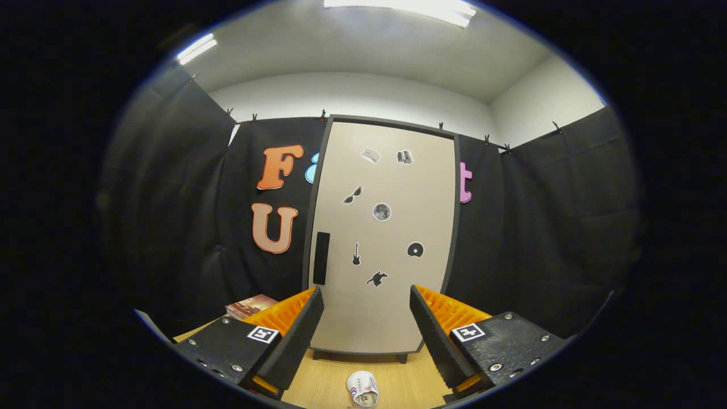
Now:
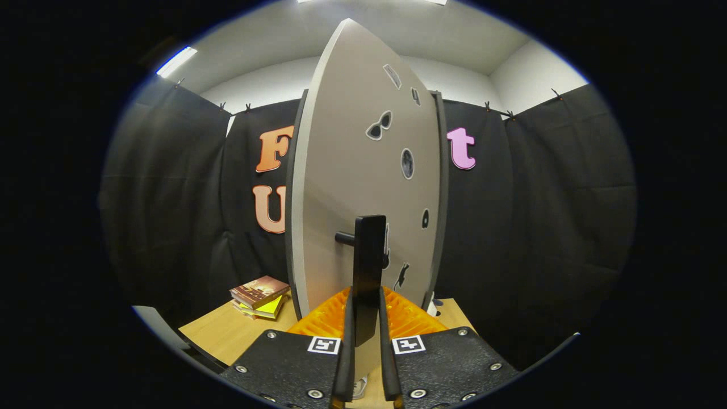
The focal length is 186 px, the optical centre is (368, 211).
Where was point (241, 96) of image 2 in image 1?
[248, 105]
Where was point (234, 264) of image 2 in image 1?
[225, 278]
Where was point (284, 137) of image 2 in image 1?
[289, 156]
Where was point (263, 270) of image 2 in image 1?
[255, 288]
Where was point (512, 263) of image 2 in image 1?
[499, 288]
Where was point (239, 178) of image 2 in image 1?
[238, 192]
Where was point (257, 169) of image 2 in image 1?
[258, 186]
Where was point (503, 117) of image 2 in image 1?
[500, 150]
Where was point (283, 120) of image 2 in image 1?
[289, 137]
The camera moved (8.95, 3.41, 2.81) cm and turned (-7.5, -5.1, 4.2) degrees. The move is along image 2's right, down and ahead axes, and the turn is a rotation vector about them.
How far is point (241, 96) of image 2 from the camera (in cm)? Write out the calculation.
In image 1: (248, 105)
Lens distortion: too large to triangulate
Depth ~ 100.5 cm
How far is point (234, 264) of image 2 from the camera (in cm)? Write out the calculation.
In image 1: (225, 278)
Lens distortion: too large to triangulate
Depth ~ 92.0 cm
